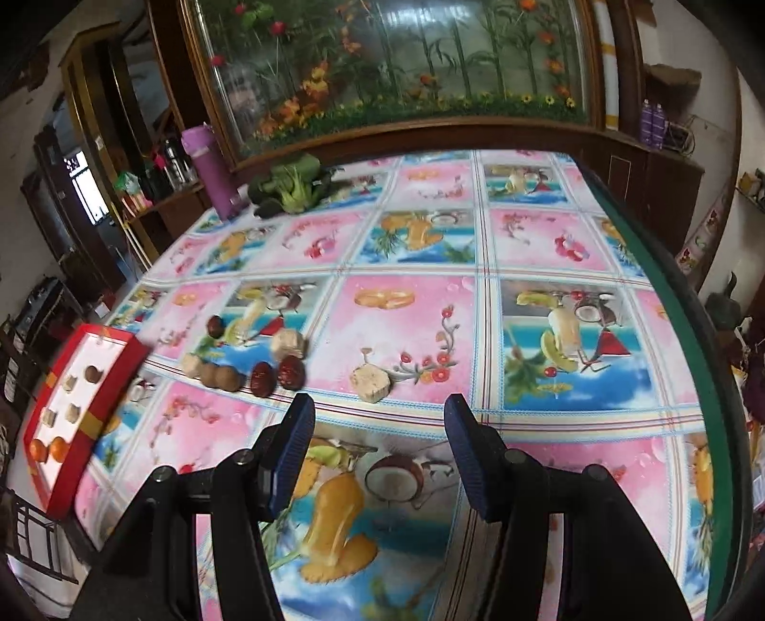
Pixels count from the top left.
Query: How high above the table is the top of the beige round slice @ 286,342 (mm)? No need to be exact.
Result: Its top is 23 mm up.
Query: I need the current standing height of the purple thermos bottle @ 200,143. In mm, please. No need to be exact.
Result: Its top is 199 mm up.
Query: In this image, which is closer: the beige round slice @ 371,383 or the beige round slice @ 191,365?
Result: That would be the beige round slice @ 371,383.
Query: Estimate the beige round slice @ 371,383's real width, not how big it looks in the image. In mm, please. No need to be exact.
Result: 23 mm wide.
